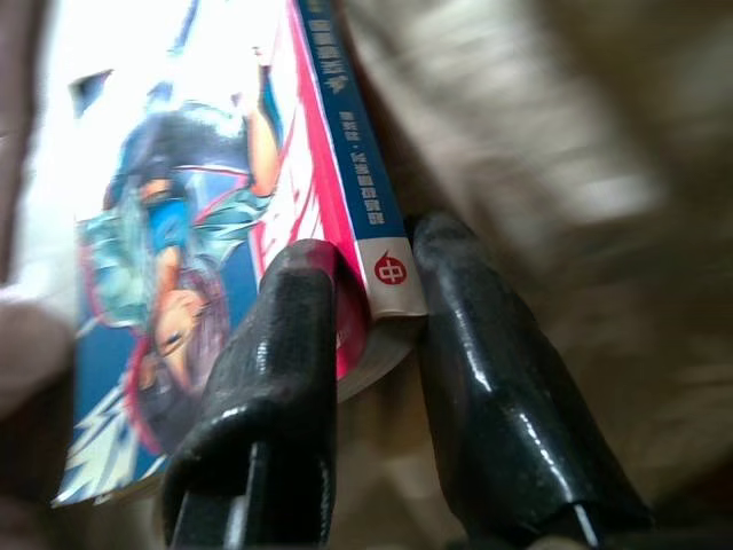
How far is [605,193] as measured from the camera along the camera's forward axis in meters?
0.099

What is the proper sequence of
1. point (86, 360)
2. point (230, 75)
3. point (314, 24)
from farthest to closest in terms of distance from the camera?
point (86, 360) > point (230, 75) > point (314, 24)

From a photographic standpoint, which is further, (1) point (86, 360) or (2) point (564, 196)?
(1) point (86, 360)

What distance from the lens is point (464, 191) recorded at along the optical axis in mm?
102

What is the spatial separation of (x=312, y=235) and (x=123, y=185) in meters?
0.156

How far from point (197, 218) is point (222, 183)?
0.018 metres

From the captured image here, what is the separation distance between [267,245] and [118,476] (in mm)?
108

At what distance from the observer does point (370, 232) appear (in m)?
0.099

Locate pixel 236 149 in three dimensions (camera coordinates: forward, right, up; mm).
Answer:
(169, -47, 45)

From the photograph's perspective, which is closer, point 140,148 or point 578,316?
point 578,316

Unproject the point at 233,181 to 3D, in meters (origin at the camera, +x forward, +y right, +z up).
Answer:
(0.167, -0.048, 0.033)

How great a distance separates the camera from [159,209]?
19.7 centimetres

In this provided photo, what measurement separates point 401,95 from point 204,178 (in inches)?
3.85

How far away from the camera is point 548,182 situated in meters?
0.101

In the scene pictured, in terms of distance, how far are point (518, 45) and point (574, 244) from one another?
0.165ft

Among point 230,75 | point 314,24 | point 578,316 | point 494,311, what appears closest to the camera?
point 494,311

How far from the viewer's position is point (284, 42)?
0.146 meters

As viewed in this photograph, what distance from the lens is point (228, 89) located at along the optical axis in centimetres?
17.6

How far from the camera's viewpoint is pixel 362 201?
0.104 meters

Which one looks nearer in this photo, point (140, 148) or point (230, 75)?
point (230, 75)

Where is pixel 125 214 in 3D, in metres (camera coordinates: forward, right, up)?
(0.220, -0.115, 0.027)

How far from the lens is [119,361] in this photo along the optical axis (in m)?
0.198
